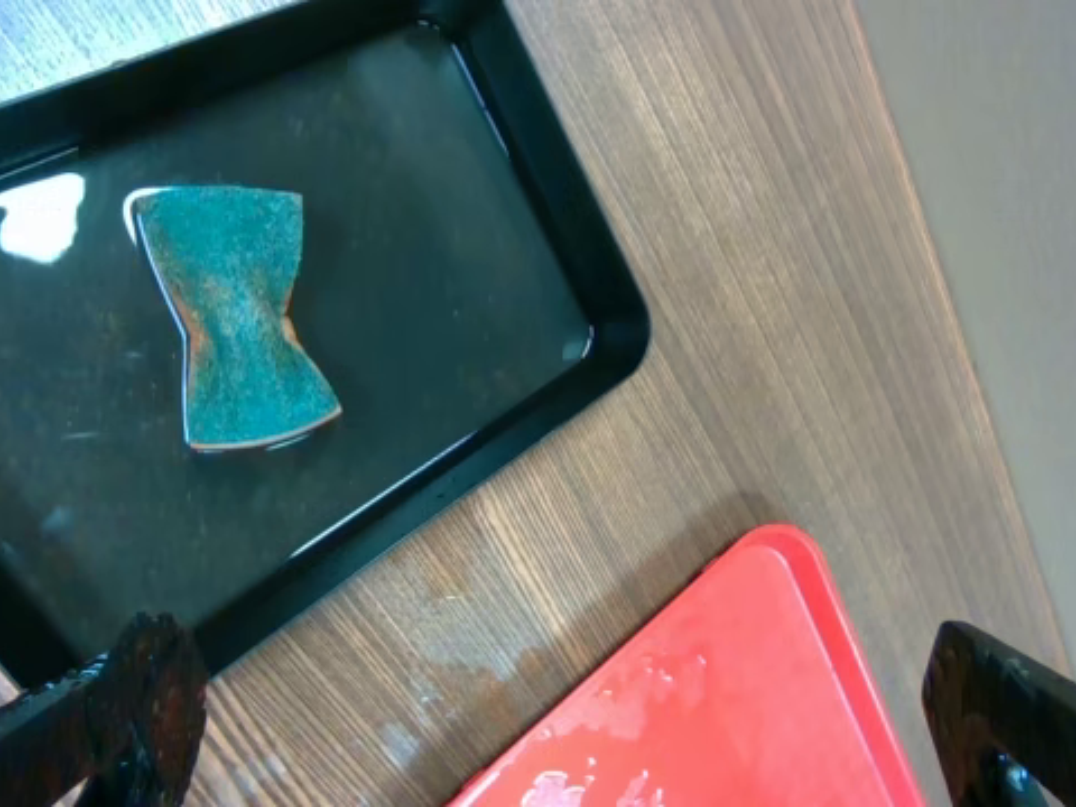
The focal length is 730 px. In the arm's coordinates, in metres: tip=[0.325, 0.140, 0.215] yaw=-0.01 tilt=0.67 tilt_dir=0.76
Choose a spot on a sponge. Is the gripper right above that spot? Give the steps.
Sponge: pixel (243, 319)
Spot straight below the gripper: (281, 484)
Error right in the picture ≈ -0.018 m
Error up in the picture ≈ 0.062 m
Picture right, in the arm's axes = (cos(yaw), sin(yaw)) = (cos(-0.01), sin(-0.01)) = (1.000, -0.010)
Picture up, in the arm's axes = (-sin(yaw), cos(yaw)) = (0.010, 1.000)
Move = error right × picture right + error up × picture up = -0.018 × (1.000, -0.010) + 0.062 × (0.010, 1.000) = (-0.017, 0.062) m
Target = tip + move = (0.325, 0.140) + (-0.017, 0.062) = (0.308, 0.202) m
Length of the move = √((-0.017)² + 0.062²) = 0.064 m
Lined up (within 0.02 m)? 0.064 ≥ 0.02, so no
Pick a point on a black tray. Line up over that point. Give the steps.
Black tray: pixel (476, 270)
Spot straight below the gripper: (281, 484)
Error right in the picture ≈ 0.084 m
Error up in the picture ≈ 0.094 m
Picture right, in the arm's axes = (cos(yaw), sin(yaw)) = (cos(-0.01), sin(-0.01)) = (1.000, -0.010)
Picture up, in the arm's axes = (-sin(yaw), cos(yaw)) = (0.010, 1.000)
Move = error right × picture right + error up × picture up = 0.084 × (1.000, -0.010) + 0.094 × (0.010, 1.000) = (0.085, 0.093) m
Target = tip + move = (0.325, 0.140) + (0.085, 0.093) = (0.410, 0.233) m
Length of the move = √(0.085² + 0.093²) = 0.126 m
Already lined up (within 0.02 m)? 0.126 ≥ 0.02, so no
